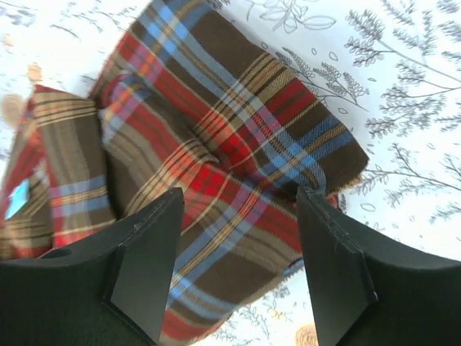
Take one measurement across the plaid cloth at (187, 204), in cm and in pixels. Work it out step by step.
Physical span ≈ 21.1 cm
Opposite edges: (49, 88), (279, 281)
Apparent span = √((279 - 49)² + (281 - 88)²) = 300 px
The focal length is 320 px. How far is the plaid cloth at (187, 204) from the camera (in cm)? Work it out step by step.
Distance = focal length × physical span / apparent span = 320 × 21.1 / 300 = 22.5 cm
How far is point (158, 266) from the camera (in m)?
0.106
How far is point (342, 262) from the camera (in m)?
0.081
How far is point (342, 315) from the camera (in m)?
0.082
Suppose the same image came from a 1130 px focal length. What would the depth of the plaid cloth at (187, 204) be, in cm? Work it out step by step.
Distance = focal length × physical span / apparent span = 1130 × 21.1 / 300 = 79.5 cm
